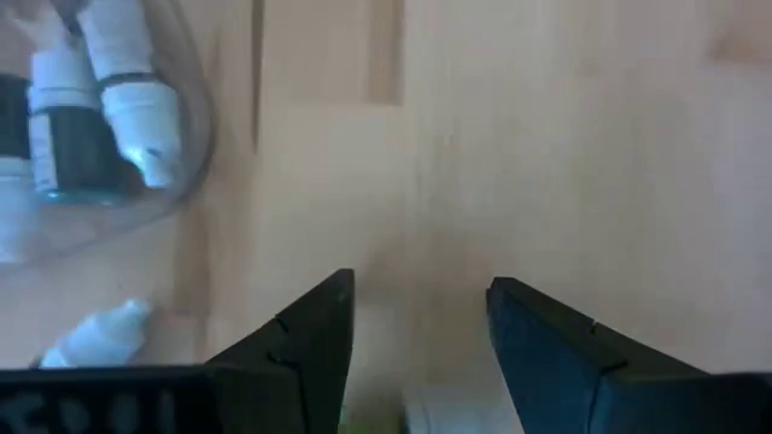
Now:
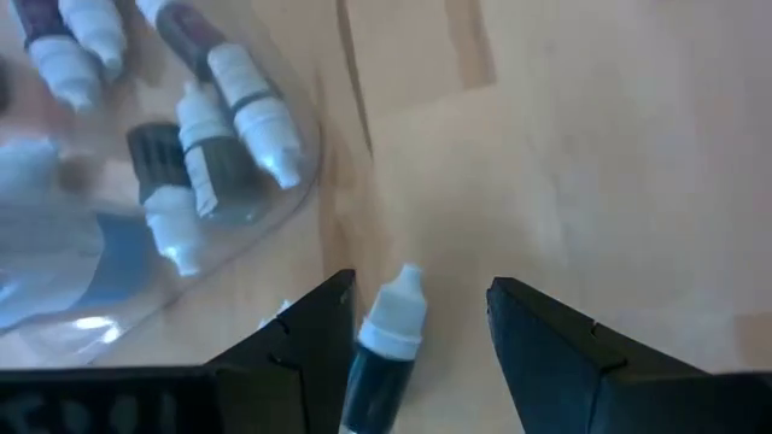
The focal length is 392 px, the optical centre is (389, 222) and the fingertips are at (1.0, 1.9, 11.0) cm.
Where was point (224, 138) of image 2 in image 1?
[87, 109]
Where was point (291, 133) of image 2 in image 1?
[172, 129]
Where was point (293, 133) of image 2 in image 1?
[175, 130]
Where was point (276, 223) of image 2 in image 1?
[133, 223]
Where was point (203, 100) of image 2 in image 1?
[70, 59]
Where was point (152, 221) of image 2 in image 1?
out of view
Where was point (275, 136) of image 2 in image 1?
[150, 129]
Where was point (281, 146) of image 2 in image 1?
[156, 142]
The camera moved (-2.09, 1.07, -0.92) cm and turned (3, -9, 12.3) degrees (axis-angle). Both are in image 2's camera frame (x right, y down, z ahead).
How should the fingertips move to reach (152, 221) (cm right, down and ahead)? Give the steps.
Match in image 1: out of view, so can't triangulate
Depth ≈ 12.8 cm
Right of the camera = (x − centre x) × depth / focal length = (152 − 389) × 12.8 / 392 = -7.7 cm
Down from the camera = (y − centre y) × depth / focal length = (221 − 222) × 12.8 / 392 = 0.0 cm
From the fingertips = (right, down, depth) − fingertips = (-7.7, 0.0, 12.8) − (1.0, 1.9, 11.0) = (-8.7, -1.9, 1.8) cm
Between the fingers? no
